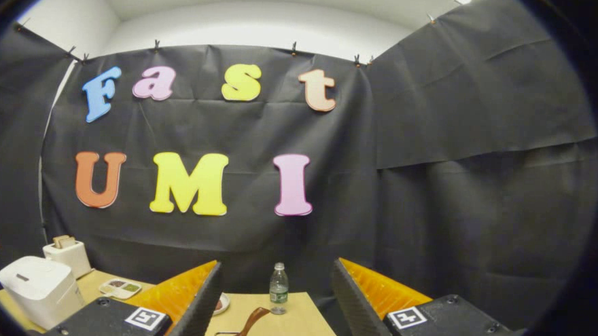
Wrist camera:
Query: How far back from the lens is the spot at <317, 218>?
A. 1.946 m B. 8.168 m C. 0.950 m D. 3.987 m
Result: C. 0.950 m
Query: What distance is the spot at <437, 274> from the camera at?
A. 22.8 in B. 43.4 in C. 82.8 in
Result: A. 22.8 in
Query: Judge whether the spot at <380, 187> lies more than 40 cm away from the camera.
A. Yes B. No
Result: A. Yes
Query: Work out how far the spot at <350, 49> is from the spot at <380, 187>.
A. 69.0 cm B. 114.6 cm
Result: B. 114.6 cm
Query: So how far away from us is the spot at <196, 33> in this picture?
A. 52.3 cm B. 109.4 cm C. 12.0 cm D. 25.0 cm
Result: B. 109.4 cm
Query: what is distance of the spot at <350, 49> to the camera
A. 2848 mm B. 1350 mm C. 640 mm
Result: B. 1350 mm
